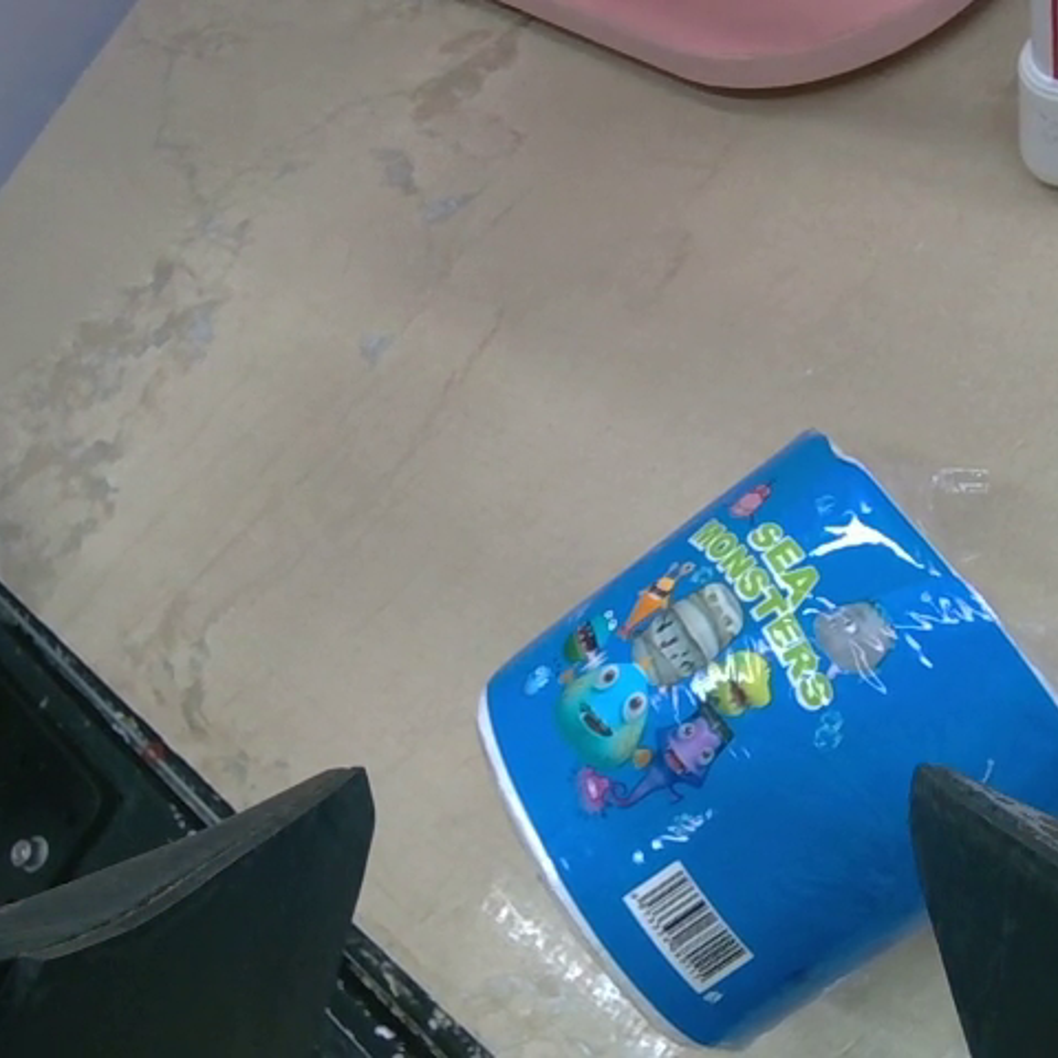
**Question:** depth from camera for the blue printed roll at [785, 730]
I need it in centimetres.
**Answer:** 18 centimetres from the camera.

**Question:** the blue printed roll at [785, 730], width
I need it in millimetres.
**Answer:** Around 101 millimetres across.

